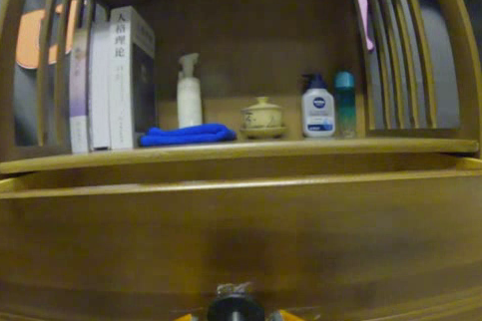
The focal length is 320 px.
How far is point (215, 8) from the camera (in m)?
0.558
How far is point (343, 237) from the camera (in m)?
0.130
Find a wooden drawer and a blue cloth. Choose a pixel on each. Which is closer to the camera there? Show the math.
Wooden drawer: at (407, 248), depth ≈ 13.1 cm
Blue cloth: at (204, 134), depth ≈ 47.3 cm
Compare the depths: 13.1 < 47.3
Answer: wooden drawer
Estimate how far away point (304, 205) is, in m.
0.127
